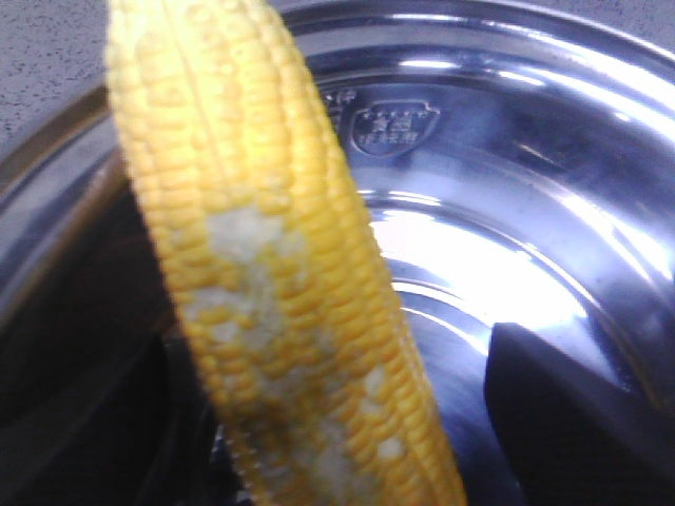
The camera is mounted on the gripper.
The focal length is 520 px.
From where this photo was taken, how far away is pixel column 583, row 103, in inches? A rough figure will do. 6 in.
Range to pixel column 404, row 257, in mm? 193 mm.
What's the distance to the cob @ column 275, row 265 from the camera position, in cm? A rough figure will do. 9 cm.
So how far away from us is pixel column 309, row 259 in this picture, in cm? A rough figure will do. 9 cm.
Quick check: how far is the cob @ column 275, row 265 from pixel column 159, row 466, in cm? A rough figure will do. 7 cm.
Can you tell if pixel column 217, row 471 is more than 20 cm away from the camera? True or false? False.
